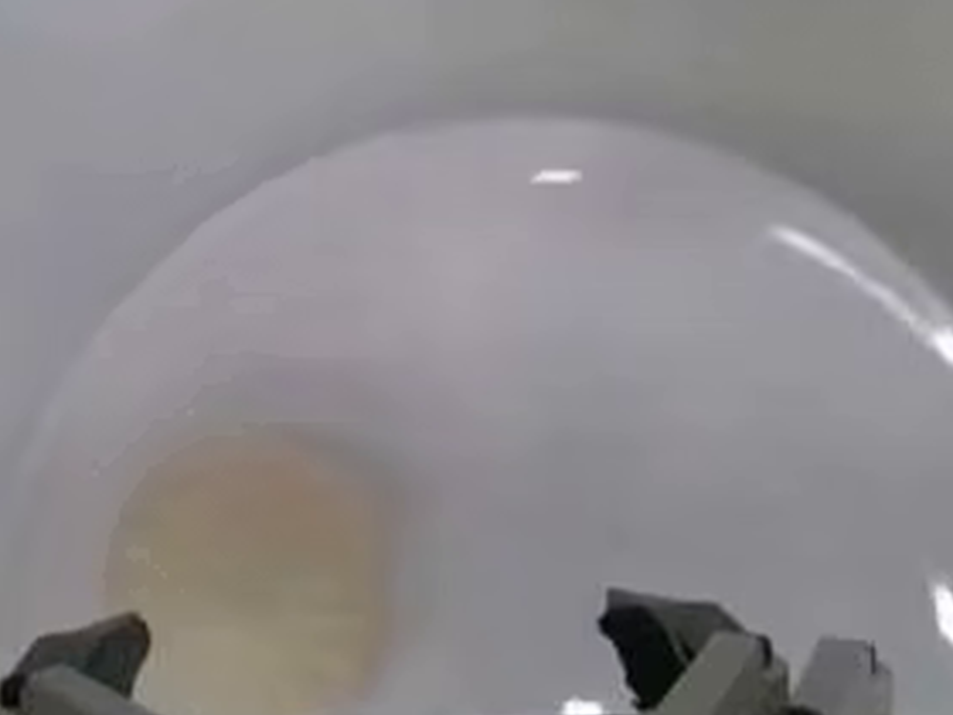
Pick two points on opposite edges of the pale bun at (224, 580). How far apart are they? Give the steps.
Real size ≈ 8.3 cm
Endpoints: (107, 580), (389, 580)
Apparent size = 389 - 107 = 282 px
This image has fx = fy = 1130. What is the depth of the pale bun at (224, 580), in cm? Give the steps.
Distance = focal length * real size / apparent size = 1130 * 8.3 / 282 = 33.3 cm
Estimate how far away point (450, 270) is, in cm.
33.4
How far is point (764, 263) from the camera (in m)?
0.330
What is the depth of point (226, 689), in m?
0.326
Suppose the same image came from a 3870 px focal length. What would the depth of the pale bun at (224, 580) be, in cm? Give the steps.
Distance = focal length * real size / apparent size = 3870 * 8.3 / 282 = 113.9 cm
